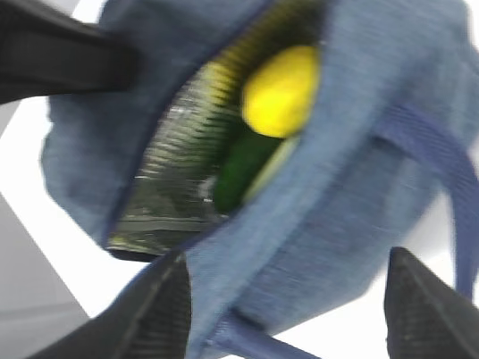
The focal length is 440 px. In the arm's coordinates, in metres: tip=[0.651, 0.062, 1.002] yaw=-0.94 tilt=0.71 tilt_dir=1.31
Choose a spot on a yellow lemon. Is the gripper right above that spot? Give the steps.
Yellow lemon: at (279, 96)
Spot straight below the gripper: (368, 261)
Offset right in the image ≈ -0.072 m
Offset up in the image ≈ 0.101 m
Image right, in the arm's axes = (cos(yaw), sin(yaw)) = (cos(-0.94), sin(-0.94)) = (0.590, -0.808)
Image up, in the arm's axes = (-sin(yaw), cos(yaw)) = (0.808, 0.590)
Move = offset right × image right + offset up × image up = -0.072 × (0.590, -0.808) + 0.101 × (0.808, 0.590) = (0.039, 0.118) m
Target = tip + move = (0.651, 0.062) + (0.039, 0.118) = (0.690, 0.180) m
Distance to move = √(0.039² + 0.118²) = 0.124 m
Lined up (within 0.02 m)? 0.124 ≥ 0.02, so no
